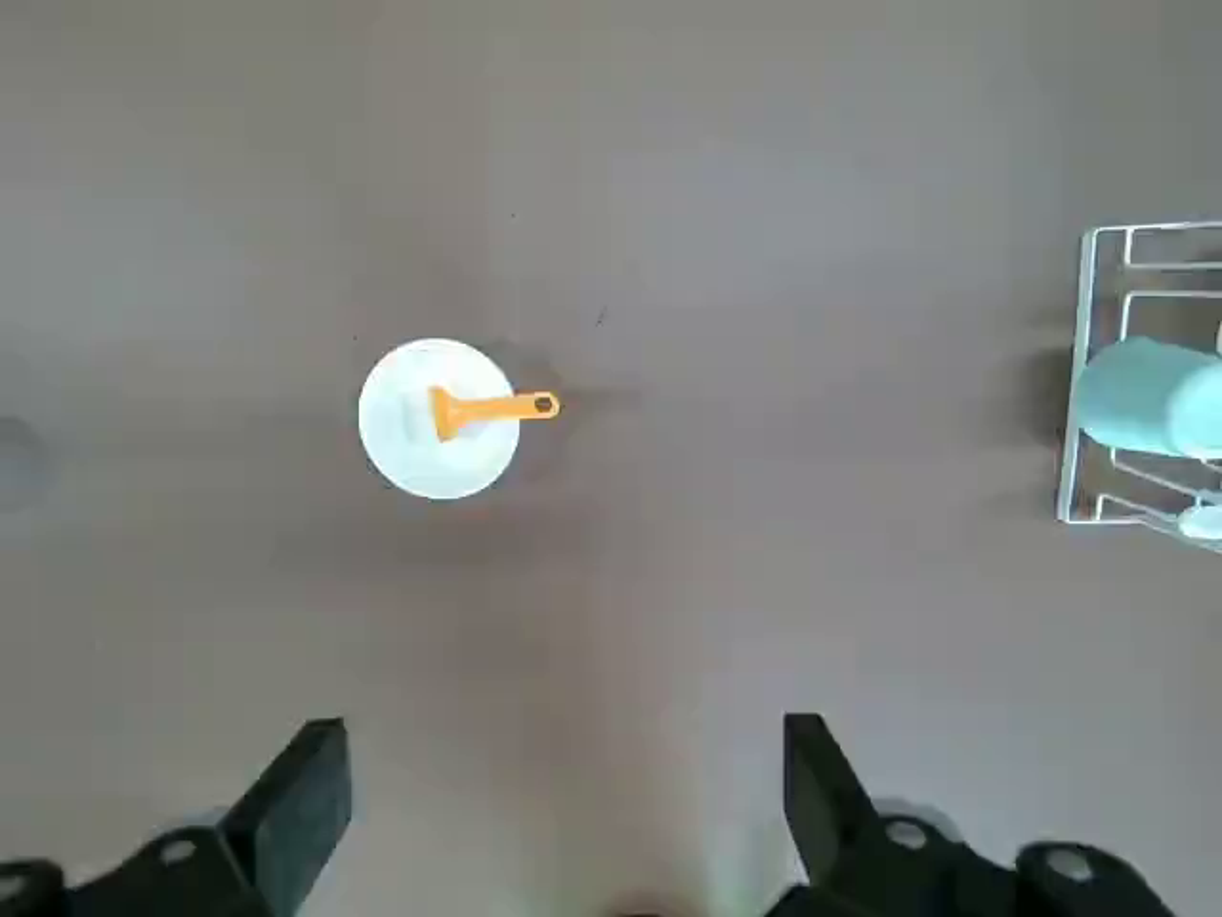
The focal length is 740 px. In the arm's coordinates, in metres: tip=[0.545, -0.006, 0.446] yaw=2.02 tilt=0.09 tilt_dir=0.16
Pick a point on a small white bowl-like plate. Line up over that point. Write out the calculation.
Small white bowl-like plate: pixel (434, 469)
Spot straight below the gripper: (618, 420)
Offset right in the image ≈ -0.144 m
Offset up in the image ≈ -0.034 m
Image right, in the arm's axes = (cos(yaw), sin(yaw)) = (cos(2.02), sin(2.02)) = (-0.434, 0.901)
Image up, in the arm's axes = (-sin(yaw), cos(yaw)) = (-0.901, -0.434)
Move = offset right × image right + offset up × image up = -0.144 × (-0.434, 0.901) + (-0.034) × (-0.901, -0.434) = (0.093, -0.115) m
Target = tip + move = (0.545, -0.006) + (0.093, -0.115) = (0.638, -0.121) m
Length of the move = √(0.093² + (-0.115)²) = 0.148 m
Lined up before moving (within 0.02 m)? 0.148 ≥ 0.02, so no
